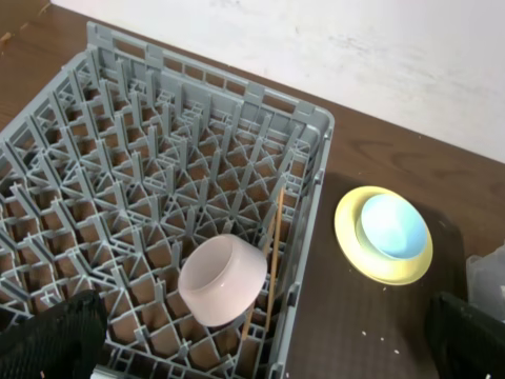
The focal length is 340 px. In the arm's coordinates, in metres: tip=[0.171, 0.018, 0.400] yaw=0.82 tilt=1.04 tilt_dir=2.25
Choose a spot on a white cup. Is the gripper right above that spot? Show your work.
White cup: pixel (222, 277)
Going straight down, the gripper lands: below the picture
Gap right in the picture ≈ 0.026 m
Gap up in the picture ≈ 0.103 m
Picture right, in the arm's axes = (cos(yaw), sin(yaw)) = (cos(0.82), sin(0.82)) = (0.682, 0.731)
Picture up, in the arm's axes = (-sin(yaw), cos(yaw)) = (-0.731, 0.682)
Move = gap right × picture right + gap up × picture up = 0.026 × (0.682, 0.731) + 0.103 × (-0.731, 0.682) = (-0.058, 0.089) m
New position = tip + move = (0.171, 0.018) + (-0.058, 0.089) = (0.113, 0.107) m
Length of the move = √((-0.058)² + 0.089²) = 0.106 m
Lined up (within 0.02 m)? 0.106 ≥ 0.02, so no
